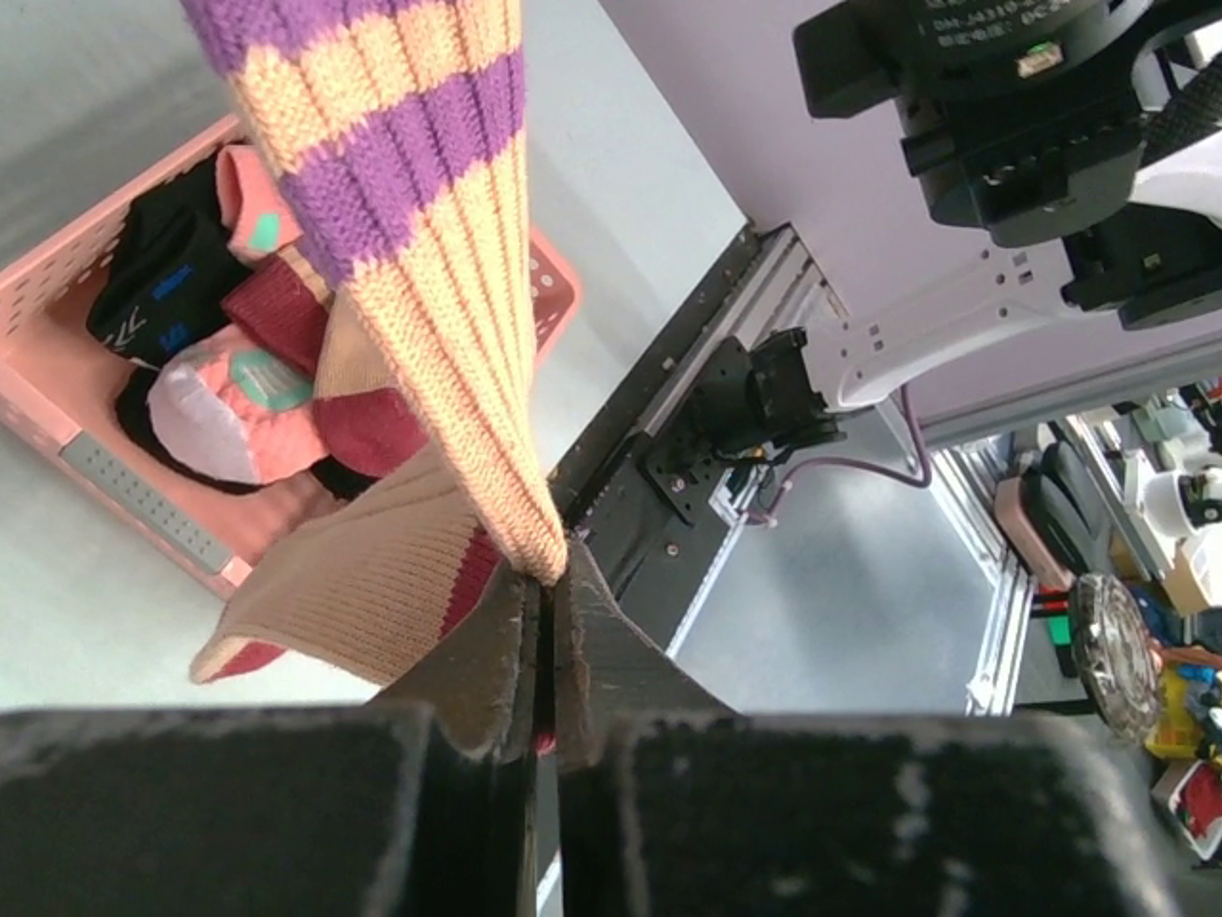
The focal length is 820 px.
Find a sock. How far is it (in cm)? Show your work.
Position in the image: (230, 415)
Endpoints: (168, 364), (309, 467)
Span in pixels = sqrt((309 - 168)^2 + (467 - 364)^2) = 175 px
Actual span ≈ 8.4 cm
Depth = focal length * actual span / span in pixels = 820 * 8.4 / 175 = 39.4 cm
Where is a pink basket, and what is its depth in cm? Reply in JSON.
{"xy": [39, 339], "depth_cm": 39.8}
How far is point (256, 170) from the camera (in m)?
0.413
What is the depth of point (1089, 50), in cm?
15.9
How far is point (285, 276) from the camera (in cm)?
44.0
